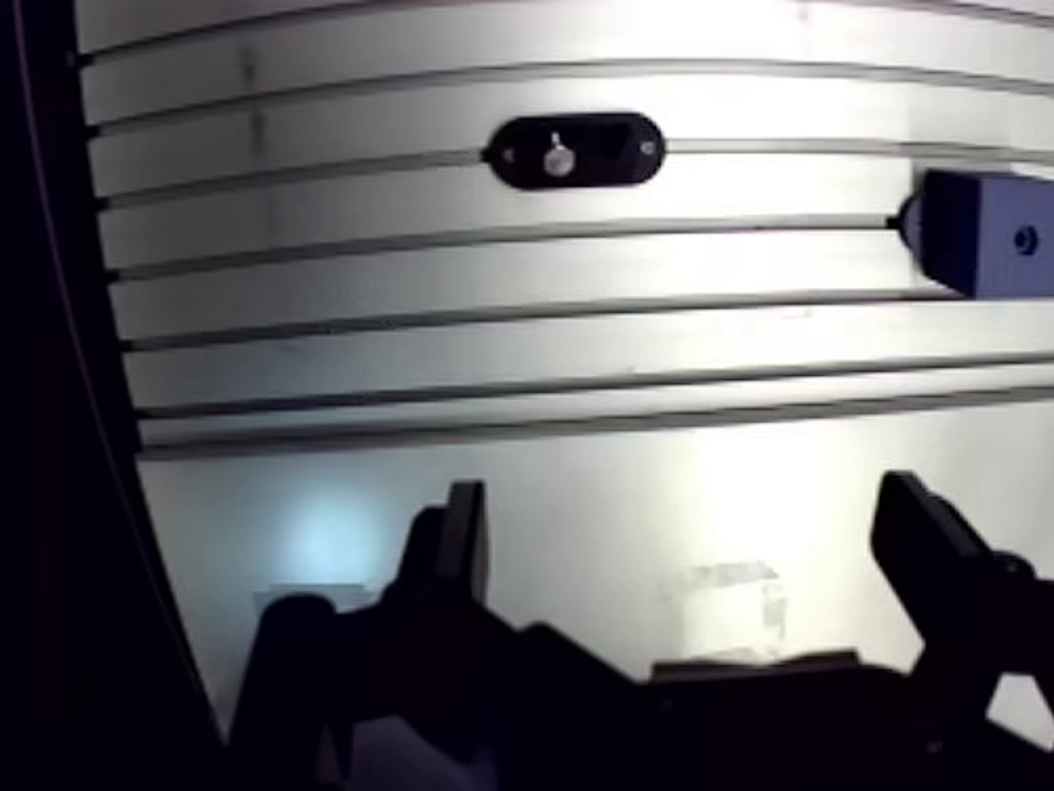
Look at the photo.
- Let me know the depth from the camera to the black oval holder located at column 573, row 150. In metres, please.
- around 0.459 metres
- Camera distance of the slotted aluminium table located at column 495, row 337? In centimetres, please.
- around 50.9 centimetres
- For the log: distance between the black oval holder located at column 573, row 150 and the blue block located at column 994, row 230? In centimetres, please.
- around 25.9 centimetres
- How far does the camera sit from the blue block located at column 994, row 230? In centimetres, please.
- around 42.2 centimetres
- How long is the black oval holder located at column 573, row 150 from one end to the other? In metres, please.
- around 0.110 metres
